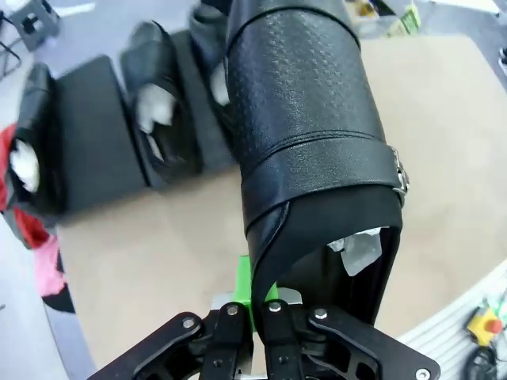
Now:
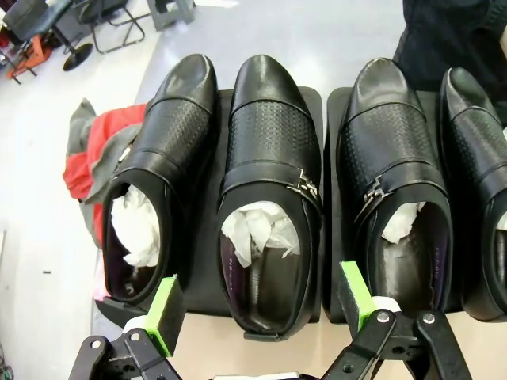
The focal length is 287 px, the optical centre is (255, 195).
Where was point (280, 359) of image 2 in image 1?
[145, 237]
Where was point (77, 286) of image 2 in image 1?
[31, 305]
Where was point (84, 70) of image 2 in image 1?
out of view
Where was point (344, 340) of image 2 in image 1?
[182, 209]
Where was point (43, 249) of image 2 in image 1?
out of view
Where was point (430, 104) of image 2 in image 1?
[187, 35]
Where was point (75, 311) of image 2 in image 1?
[38, 328]
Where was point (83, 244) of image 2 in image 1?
[22, 265]
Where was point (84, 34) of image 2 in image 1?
out of view
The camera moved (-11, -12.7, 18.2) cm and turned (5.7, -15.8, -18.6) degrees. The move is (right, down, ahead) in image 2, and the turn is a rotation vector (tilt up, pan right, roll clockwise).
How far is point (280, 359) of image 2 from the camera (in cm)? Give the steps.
Same point in image 1: (145, 237)
Lens distortion: too large to triangulate
Estimated depth: about 31.7 cm
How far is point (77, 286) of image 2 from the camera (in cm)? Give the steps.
Same point in image 1: (31, 305)
Lens distortion: too large to triangulate
Estimated depth: about 137.9 cm
